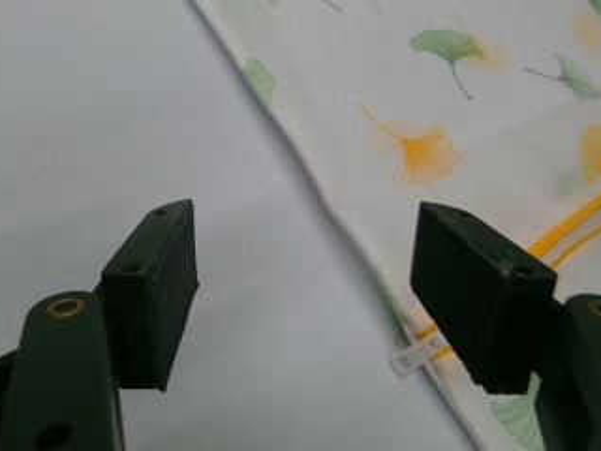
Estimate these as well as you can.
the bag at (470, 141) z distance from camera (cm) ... 25
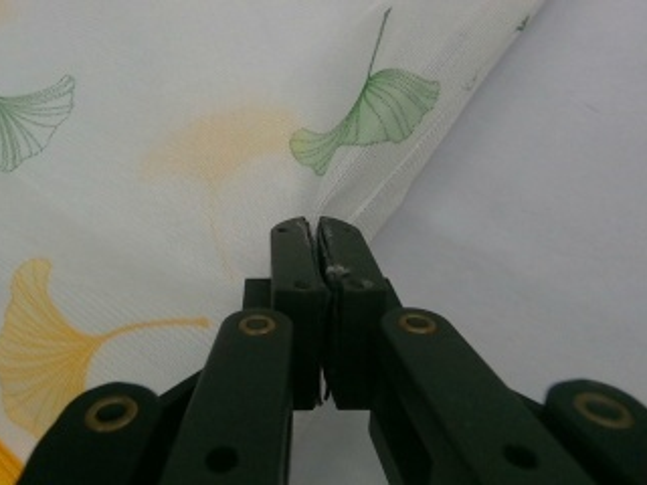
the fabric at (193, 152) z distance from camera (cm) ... 13
